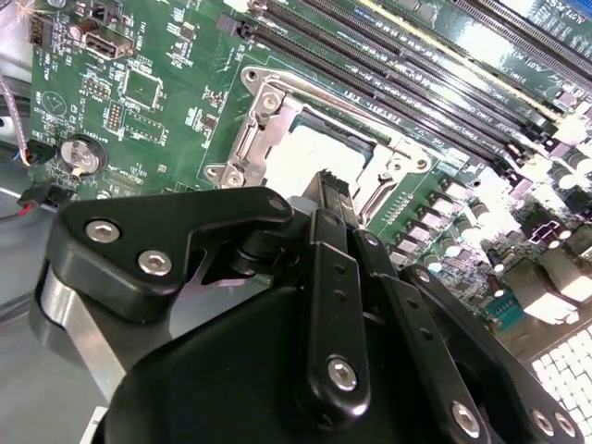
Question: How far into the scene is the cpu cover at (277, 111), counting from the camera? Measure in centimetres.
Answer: 17.1 cm.

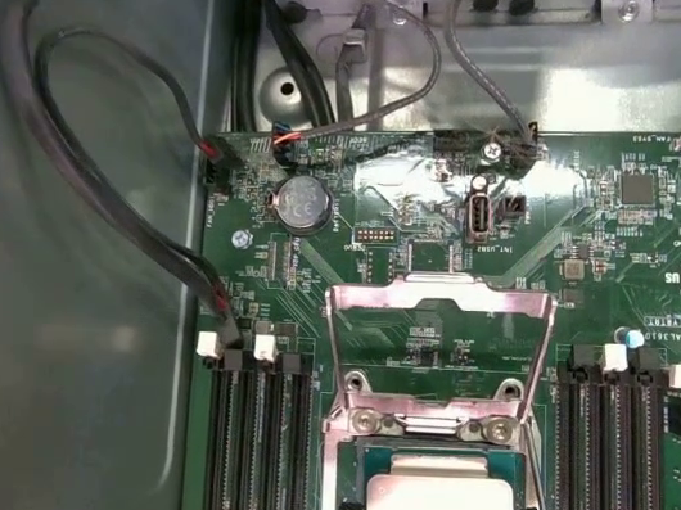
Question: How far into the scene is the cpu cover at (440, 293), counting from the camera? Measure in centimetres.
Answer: 13.1 cm.

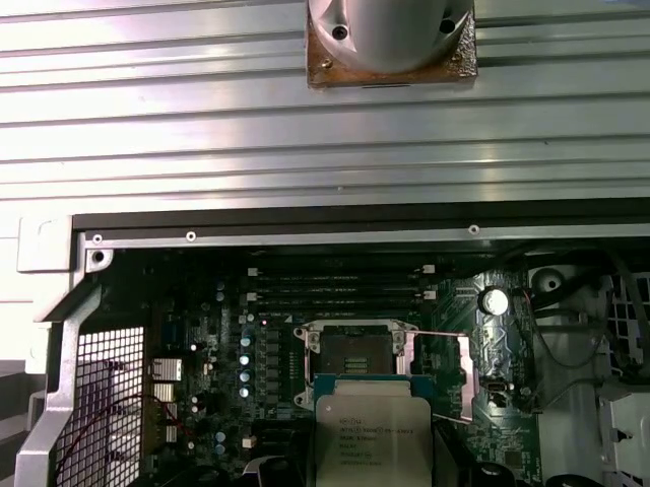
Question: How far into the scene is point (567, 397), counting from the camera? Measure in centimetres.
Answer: 32.8 cm.

